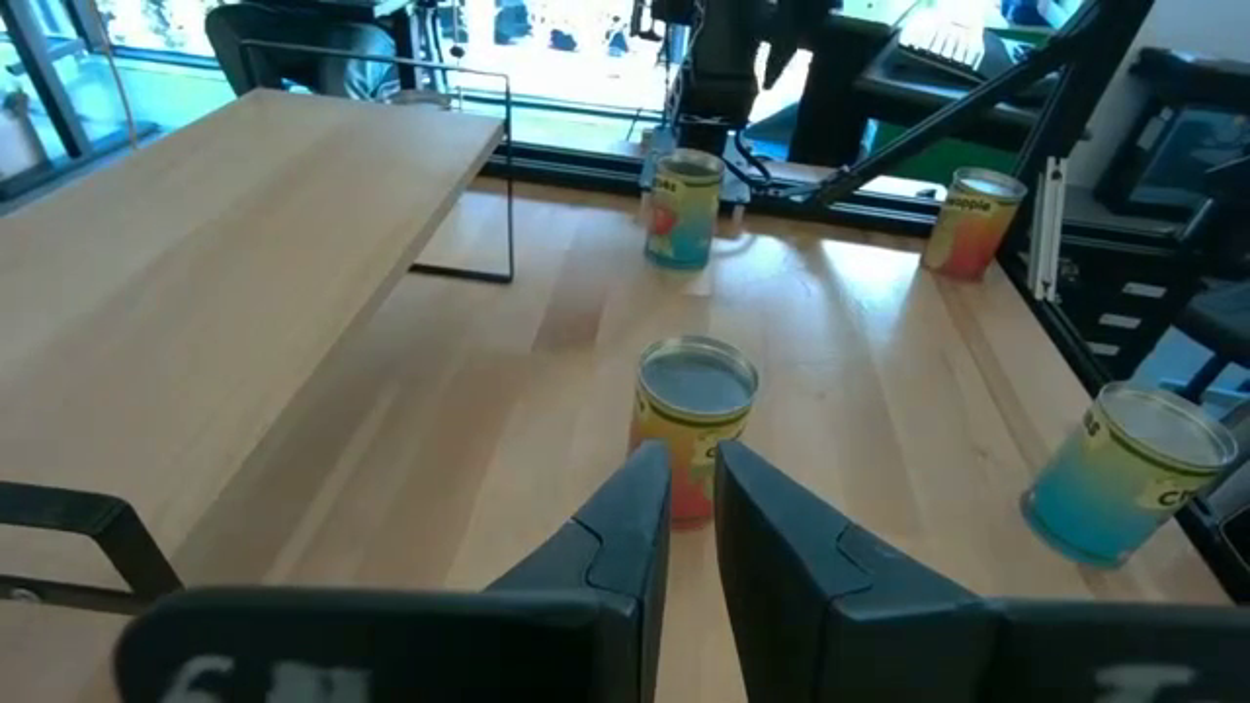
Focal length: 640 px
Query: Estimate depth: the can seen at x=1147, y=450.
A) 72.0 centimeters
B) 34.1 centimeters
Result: B) 34.1 centimeters
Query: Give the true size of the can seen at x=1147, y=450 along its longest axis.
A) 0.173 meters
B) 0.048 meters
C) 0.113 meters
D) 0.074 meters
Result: C) 0.113 meters
